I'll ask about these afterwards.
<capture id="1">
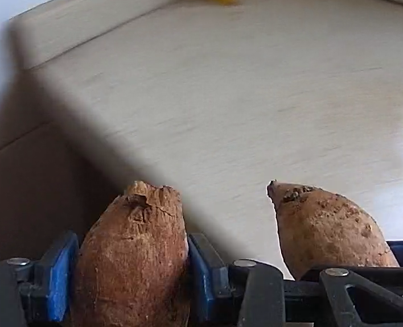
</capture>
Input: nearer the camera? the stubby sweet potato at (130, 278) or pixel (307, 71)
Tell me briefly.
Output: Pretty sure it's the stubby sweet potato at (130, 278).
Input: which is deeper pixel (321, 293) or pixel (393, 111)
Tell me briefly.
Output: Pixel (393, 111) lies farther out.
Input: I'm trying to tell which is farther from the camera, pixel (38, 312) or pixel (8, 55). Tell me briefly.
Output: The farther one is pixel (8, 55).
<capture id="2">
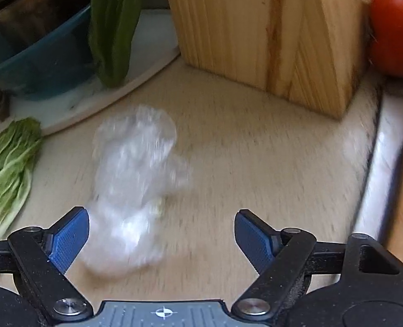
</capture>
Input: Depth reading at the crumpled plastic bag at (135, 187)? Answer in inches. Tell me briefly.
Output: Maybe 6.9 inches.
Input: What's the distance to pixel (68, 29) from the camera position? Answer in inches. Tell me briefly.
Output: 8.7 inches.
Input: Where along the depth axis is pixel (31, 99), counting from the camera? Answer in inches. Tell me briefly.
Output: 12.1 inches, roughly.
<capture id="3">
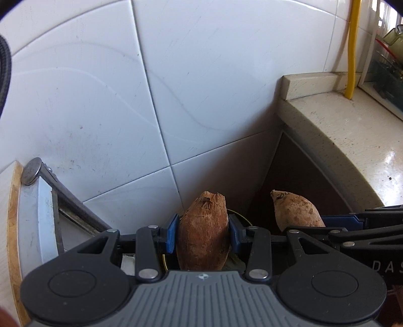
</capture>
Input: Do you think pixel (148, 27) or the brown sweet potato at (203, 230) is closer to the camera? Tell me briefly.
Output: the brown sweet potato at (203, 230)
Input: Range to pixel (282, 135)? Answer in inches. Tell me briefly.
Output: About 12.9 inches from the camera.
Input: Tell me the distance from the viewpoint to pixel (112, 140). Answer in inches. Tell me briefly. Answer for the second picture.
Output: Estimated at 7.5 inches.
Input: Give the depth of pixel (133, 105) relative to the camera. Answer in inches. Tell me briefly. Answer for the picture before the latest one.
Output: It's about 11.0 inches away.
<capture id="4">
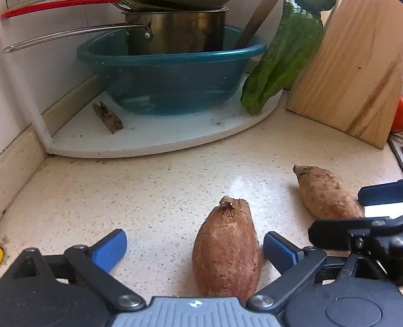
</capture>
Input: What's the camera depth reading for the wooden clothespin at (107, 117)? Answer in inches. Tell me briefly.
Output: It's roughly 8.8 inches from the lens.
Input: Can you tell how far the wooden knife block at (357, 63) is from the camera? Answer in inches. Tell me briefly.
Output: Roughly 7.4 inches from the viewpoint.
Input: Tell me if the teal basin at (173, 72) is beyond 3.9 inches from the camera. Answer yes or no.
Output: Yes
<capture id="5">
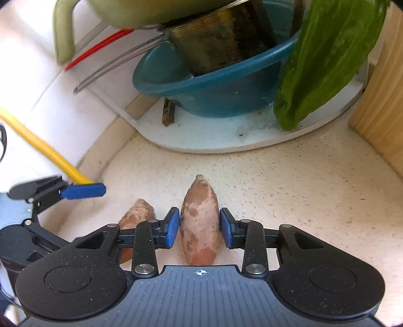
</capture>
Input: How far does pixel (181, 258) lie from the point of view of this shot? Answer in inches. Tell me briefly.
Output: Maybe 6.6 inches.
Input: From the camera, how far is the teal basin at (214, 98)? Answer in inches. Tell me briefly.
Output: 7.3 inches, roughly.
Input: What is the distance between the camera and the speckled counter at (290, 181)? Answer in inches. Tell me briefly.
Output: The depth is 7.0 inches.
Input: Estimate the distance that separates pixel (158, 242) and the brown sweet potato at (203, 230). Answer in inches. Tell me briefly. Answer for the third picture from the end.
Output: Close to 1.0 inches.
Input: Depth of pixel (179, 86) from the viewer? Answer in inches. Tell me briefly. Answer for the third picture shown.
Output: It's roughly 7.6 inches from the lens.
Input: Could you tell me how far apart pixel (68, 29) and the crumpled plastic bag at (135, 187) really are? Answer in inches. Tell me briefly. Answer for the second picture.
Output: Around 5.8 inches.
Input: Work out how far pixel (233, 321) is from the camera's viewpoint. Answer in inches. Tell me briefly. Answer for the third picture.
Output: Estimated at 1.5 inches.
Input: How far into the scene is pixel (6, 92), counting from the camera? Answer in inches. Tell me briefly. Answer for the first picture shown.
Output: Close to 11.8 inches.
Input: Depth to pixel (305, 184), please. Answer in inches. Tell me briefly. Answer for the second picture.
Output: I'd say 7.6 inches.
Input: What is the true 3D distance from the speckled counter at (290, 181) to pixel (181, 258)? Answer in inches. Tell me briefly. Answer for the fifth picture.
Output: Close to 5.2 inches.
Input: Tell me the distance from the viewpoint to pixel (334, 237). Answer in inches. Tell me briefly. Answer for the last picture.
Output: It's about 5.2 inches away.
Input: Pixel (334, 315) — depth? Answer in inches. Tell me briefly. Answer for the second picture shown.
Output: It's about 2.2 inches away.
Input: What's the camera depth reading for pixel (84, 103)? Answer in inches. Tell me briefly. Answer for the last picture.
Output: 10.4 inches from the camera.
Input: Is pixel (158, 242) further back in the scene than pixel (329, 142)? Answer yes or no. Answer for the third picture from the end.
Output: No
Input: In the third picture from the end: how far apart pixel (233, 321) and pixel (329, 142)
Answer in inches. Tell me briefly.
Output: About 9.4 inches apart.
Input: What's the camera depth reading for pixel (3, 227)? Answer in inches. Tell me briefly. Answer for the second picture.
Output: Around 8.9 inches.
